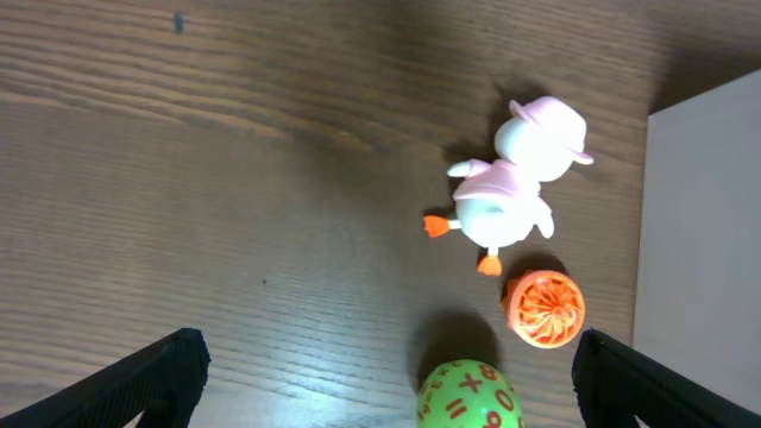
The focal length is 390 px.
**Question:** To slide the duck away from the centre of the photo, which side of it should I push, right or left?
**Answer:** Left.

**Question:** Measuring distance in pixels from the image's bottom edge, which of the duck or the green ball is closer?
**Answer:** The green ball.

